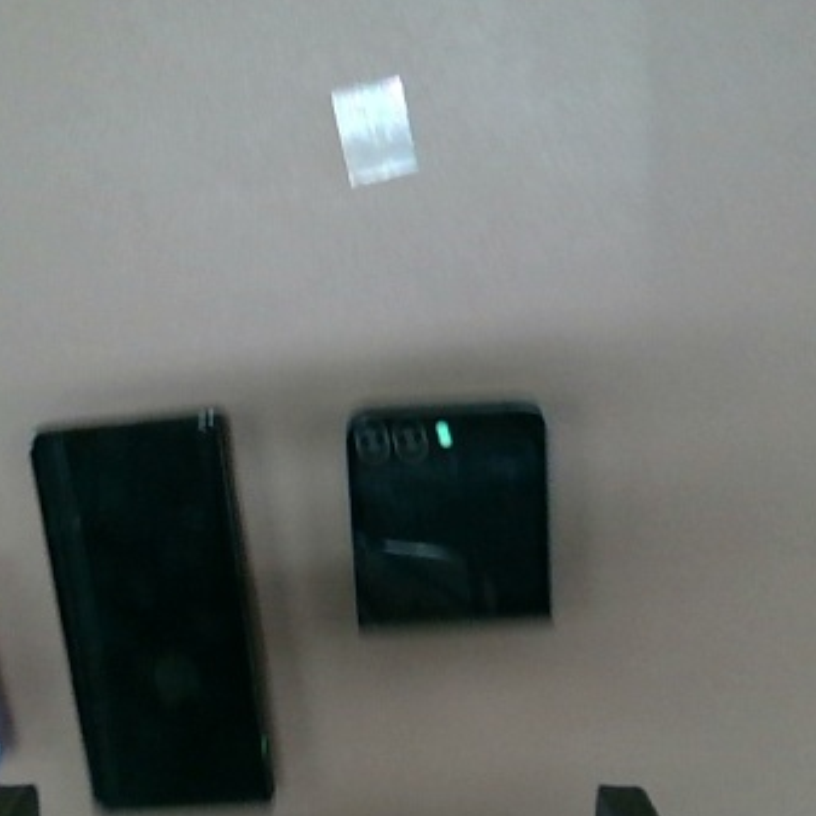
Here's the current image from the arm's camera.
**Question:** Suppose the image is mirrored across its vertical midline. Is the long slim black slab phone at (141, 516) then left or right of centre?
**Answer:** right

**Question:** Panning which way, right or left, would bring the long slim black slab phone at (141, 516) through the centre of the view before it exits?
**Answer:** left

